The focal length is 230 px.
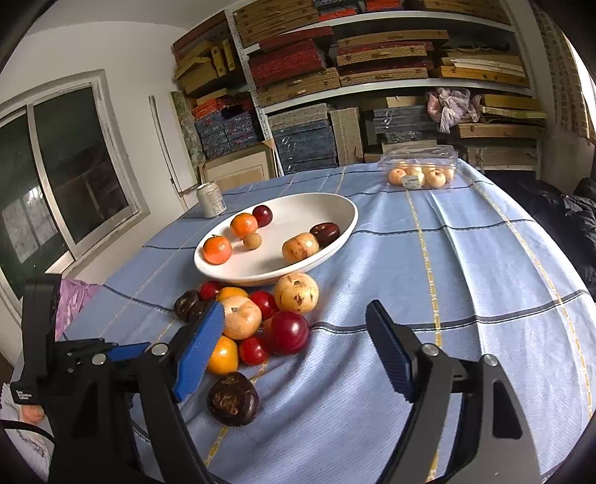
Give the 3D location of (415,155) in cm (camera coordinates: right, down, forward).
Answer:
(26.5, -19.7, 42.4)

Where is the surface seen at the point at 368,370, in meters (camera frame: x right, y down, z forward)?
(0.059, 0.100, 0.156)

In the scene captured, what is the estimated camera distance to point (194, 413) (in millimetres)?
148

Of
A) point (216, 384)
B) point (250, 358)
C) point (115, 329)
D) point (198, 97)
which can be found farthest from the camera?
point (198, 97)

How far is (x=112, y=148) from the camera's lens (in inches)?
41.91

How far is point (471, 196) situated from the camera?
0.329m

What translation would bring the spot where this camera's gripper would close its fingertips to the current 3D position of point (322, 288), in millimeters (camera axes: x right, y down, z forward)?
(30, 12, 124)

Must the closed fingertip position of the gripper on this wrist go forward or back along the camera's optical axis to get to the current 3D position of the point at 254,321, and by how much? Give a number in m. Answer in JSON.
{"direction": "forward", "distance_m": 0.065}

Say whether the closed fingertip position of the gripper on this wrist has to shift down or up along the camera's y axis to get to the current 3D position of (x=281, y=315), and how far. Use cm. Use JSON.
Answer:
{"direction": "down", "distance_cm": 2.3}

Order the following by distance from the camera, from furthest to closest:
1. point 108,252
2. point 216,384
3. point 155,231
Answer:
point 155,231
point 108,252
point 216,384

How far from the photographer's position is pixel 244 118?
144.7cm

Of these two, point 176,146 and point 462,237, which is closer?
point 462,237

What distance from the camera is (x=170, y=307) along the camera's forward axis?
0.971 ft

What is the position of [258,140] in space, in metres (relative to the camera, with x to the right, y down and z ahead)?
(-0.256, -0.745, 1.507)

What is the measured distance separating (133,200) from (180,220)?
3.292 ft

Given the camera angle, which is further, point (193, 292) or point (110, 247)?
point (110, 247)

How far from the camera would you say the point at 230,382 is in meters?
0.154

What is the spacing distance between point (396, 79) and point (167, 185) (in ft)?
5.411

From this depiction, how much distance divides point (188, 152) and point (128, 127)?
1.832 ft

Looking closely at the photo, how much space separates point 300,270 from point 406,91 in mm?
1455

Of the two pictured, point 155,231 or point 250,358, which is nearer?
point 250,358

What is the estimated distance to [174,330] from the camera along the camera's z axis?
251mm

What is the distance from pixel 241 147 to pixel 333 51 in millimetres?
986

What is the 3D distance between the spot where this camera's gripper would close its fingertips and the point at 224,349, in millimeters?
94

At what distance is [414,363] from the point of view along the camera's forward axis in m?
0.064

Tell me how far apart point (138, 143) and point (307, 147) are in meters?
1.168

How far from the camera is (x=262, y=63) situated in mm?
1047
